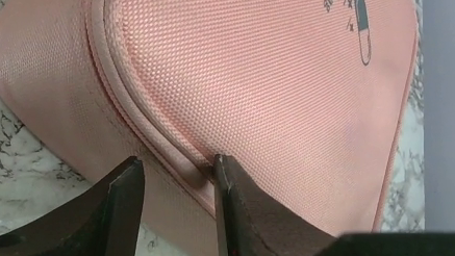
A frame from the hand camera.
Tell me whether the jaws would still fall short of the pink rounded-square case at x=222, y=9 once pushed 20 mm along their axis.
Yes
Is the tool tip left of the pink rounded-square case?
Yes
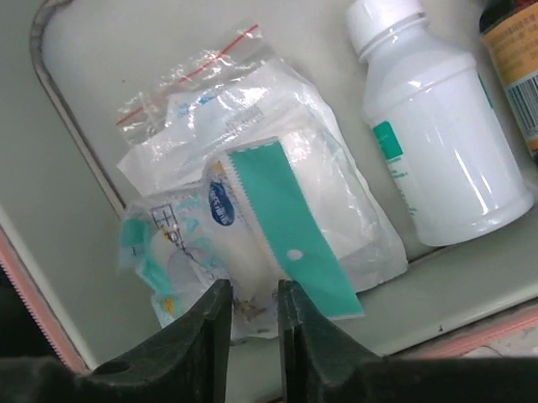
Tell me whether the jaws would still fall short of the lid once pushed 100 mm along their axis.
No
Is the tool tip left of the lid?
Yes
